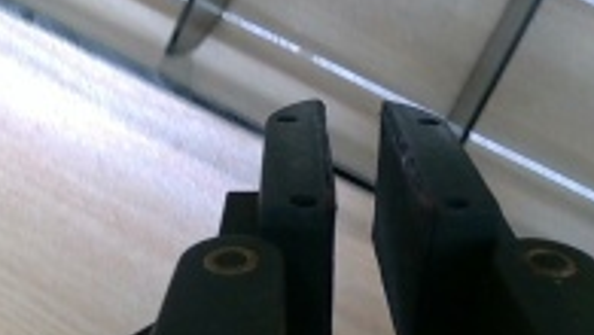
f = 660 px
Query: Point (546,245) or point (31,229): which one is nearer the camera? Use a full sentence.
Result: Point (546,245) and point (31,229) differ in depth, and the closer of them is point (546,245).
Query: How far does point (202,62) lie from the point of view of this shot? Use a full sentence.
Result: Along the camera's viewing axis, point (202,62) is 6.2 inches out.
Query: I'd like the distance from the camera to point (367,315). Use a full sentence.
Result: The distance from the camera to point (367,315) is 6.5 inches.
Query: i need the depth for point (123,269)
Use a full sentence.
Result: From where the picture was taken, point (123,269) is about 6.7 inches away.
